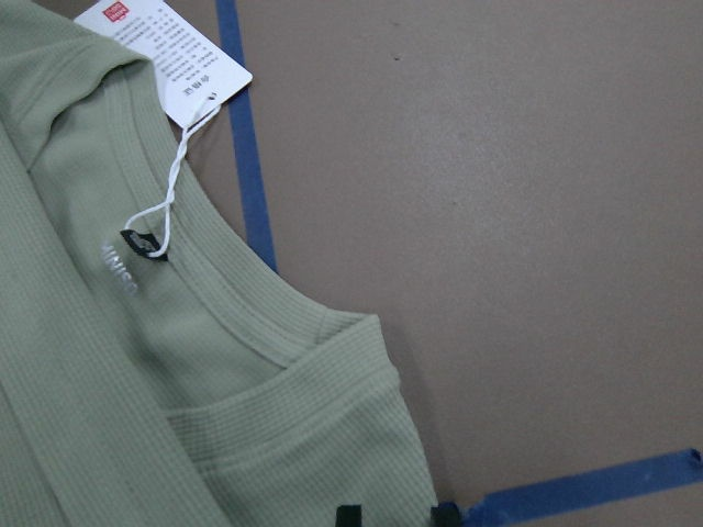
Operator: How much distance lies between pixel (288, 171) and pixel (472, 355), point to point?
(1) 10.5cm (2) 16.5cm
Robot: (1) 10.5cm
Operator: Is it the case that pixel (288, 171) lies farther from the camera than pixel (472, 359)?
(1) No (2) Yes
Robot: (2) Yes
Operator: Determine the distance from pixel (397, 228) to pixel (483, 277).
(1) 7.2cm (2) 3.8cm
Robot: (2) 3.8cm
